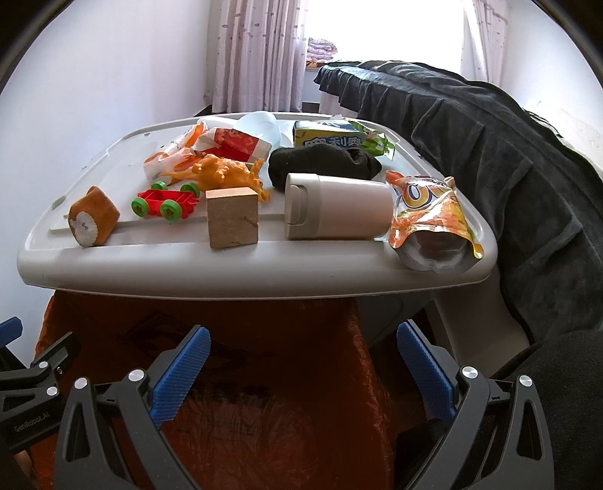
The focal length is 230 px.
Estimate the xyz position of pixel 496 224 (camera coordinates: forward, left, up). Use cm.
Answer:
(23.3, -26.4, 5.0)

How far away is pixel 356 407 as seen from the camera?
15.6 cm

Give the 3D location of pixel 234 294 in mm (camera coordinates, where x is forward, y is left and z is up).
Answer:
(149, 47, -22)

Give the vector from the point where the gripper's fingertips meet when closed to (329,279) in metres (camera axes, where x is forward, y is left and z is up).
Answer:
(0.027, -0.016, 0.024)

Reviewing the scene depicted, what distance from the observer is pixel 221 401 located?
0.353 metres

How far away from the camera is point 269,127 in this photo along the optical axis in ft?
0.816

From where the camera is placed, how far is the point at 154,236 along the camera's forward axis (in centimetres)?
16.5

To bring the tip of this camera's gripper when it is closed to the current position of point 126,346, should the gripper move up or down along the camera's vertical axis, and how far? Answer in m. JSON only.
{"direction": "down", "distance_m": 0.083}

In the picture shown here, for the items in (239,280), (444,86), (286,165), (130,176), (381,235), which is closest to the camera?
(239,280)

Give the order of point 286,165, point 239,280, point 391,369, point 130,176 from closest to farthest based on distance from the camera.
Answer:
point 239,280, point 286,165, point 130,176, point 391,369

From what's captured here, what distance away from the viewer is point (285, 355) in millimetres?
261

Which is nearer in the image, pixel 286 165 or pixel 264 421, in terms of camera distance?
pixel 286 165

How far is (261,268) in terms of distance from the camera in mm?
149

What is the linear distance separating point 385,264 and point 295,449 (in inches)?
14.15

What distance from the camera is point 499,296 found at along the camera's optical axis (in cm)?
24.9

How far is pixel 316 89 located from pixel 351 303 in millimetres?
2219

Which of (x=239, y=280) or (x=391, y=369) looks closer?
(x=239, y=280)

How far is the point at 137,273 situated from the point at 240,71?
2035 mm

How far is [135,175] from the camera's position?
0.240 meters

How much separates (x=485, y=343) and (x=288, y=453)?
37.7 cm

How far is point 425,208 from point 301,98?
2.096 m

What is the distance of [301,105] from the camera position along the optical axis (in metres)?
1.765

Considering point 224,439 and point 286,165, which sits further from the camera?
point 224,439

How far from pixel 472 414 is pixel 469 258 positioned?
0.122 metres

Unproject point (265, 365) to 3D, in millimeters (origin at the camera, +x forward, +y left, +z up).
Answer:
(285, 52, -140)

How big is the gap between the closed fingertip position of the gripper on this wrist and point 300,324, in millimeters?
84

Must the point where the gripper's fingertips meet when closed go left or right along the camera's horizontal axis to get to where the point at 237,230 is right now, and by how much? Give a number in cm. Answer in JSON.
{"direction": "left", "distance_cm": 4.5}
